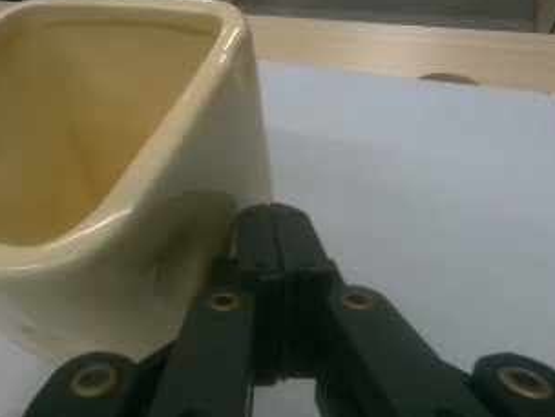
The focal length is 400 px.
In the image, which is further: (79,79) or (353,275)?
(353,275)

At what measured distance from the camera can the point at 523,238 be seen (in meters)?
0.18

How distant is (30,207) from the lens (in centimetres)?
13.0

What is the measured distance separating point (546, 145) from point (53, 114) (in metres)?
0.23

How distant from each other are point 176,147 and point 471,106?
0.703ft

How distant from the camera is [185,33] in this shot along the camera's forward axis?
9.2cm

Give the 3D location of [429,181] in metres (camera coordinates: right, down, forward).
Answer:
(0.074, -0.013, 0.204)

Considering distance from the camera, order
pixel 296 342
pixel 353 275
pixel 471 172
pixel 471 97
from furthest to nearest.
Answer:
1. pixel 471 97
2. pixel 471 172
3. pixel 353 275
4. pixel 296 342

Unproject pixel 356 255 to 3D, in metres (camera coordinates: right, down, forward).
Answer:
(0.034, 0.021, 0.181)

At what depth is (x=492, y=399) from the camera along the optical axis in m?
0.06

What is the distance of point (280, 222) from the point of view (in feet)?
0.33

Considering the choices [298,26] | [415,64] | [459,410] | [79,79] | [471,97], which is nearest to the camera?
[459,410]

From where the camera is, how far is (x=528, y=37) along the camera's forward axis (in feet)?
1.01

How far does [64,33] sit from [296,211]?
9.6 cm

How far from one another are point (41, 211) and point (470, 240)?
176mm

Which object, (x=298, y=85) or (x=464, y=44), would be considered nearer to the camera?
(x=298, y=85)

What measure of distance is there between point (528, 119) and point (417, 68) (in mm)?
94

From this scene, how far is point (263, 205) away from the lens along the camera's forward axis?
0.12 meters

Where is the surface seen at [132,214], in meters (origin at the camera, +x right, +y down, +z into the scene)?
(-0.023, 0.001, 0.061)

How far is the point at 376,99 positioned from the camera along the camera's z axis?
246mm

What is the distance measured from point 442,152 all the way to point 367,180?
4.3cm

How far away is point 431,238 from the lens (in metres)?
0.18
